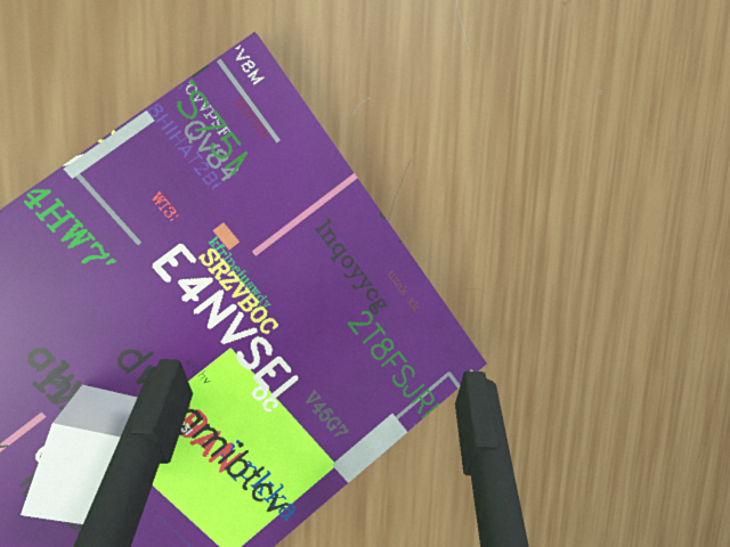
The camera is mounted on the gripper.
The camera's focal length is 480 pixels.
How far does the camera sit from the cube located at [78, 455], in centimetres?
13.3
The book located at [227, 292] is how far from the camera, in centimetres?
16.4
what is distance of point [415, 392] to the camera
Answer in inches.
7.5
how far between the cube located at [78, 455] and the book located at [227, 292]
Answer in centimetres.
6.3
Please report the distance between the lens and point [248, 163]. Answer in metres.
0.159
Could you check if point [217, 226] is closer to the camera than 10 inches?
Yes
